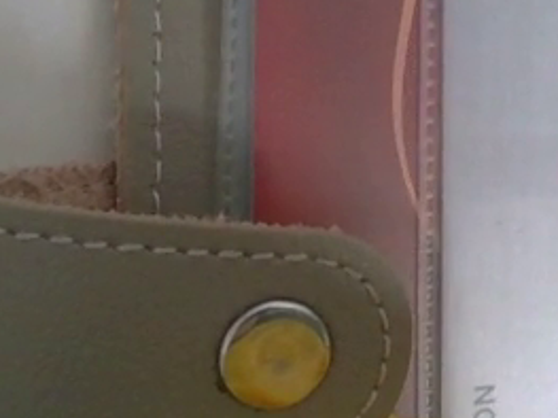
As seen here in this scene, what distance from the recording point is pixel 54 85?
0.281ft

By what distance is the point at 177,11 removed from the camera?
0.09m

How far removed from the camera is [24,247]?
2.70 inches

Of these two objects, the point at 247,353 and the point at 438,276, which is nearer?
the point at 247,353

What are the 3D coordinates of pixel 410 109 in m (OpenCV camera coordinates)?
(0.014, -0.011, 0.088)

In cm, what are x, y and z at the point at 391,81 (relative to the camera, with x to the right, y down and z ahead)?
(1.2, -1.4, 8.7)

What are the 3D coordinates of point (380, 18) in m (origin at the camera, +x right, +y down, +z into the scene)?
(0.011, -0.020, 0.086)

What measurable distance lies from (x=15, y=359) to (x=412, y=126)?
0.04m

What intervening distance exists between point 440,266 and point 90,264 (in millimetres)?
40

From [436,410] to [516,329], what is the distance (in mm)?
13

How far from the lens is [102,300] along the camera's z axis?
6.9 cm

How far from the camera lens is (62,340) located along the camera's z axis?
7.0 centimetres

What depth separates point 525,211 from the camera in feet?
0.30

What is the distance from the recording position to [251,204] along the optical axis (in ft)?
0.29

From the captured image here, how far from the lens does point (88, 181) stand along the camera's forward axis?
8.7 cm

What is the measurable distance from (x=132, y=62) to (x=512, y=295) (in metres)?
0.05

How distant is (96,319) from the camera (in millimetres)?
70
